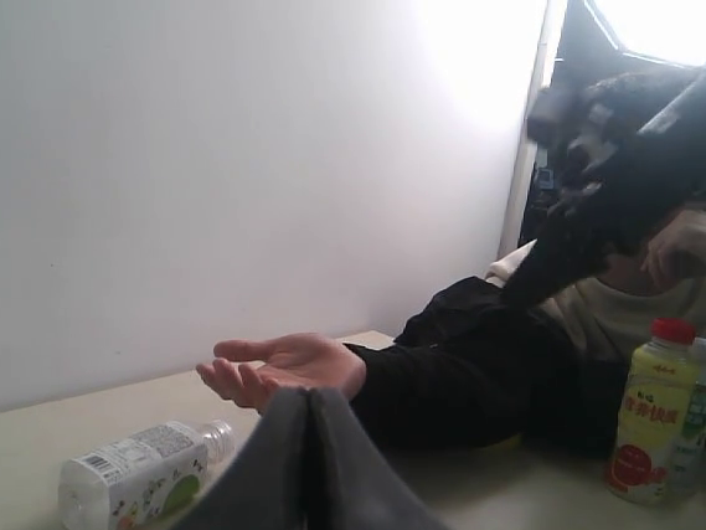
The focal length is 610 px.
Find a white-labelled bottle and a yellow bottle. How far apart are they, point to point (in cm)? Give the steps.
White-labelled bottle: at (142, 477), depth ≈ 50.1 cm
Yellow bottle: at (663, 375), depth ≈ 61.0 cm
Gap across the image ≈ 49.1 cm
Depth gap = 61.0 − 50.1 = 10.9 cm
Distance = √(gap across the image² + depth gap²) = √(49.1² + 10.9²) = 50.3 cm
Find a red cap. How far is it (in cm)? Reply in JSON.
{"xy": [671, 329], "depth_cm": 61.8}
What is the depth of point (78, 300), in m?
0.72
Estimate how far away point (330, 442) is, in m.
0.09
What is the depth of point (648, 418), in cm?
62.6
